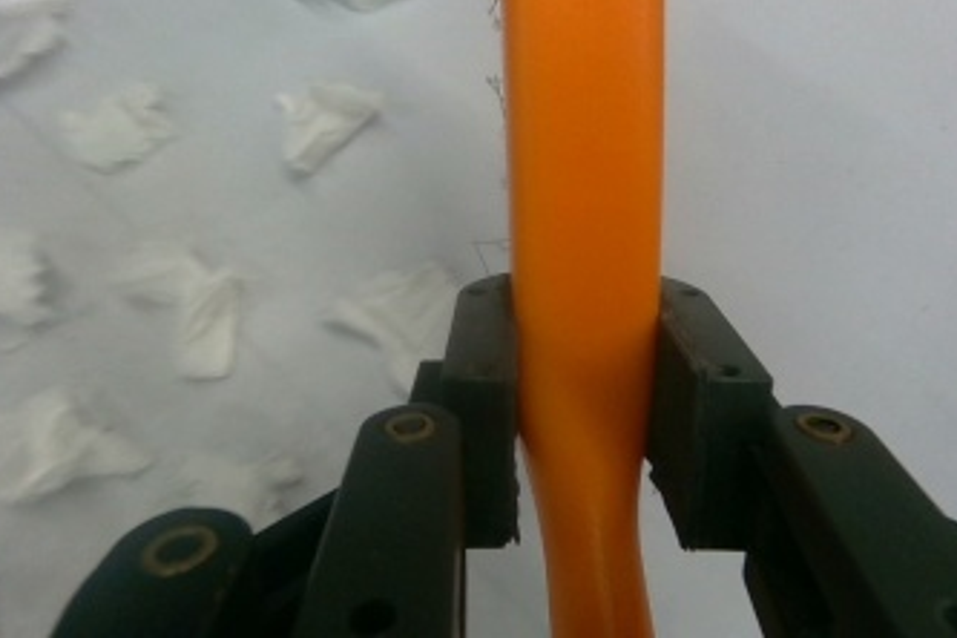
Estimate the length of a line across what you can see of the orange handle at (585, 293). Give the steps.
Actual span: about 2.0 cm
Edge pixels: (515, 293), (656, 293)
Span in pixels = 656 - 515 = 141 px
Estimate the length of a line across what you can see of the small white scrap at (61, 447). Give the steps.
Actual span: about 2.8 cm
Edge pixels: (47, 390), (71, 482)
Span in pixels = sqrt((71 - 47)^2 + (482 - 390)^2) = 95 px
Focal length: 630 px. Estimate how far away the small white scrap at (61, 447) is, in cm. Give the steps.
Distance from the camera = focal length * actual span / span in pixels = 630 * 2.8 / 95 = 18.6 cm
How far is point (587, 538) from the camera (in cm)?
9.5
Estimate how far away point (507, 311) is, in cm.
9.6
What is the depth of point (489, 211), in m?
0.217
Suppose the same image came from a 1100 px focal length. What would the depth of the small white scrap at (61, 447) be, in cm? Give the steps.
Distance from the camera = focal length * actual span / span in pixels = 1100 * 2.8 / 95 = 32.4 cm
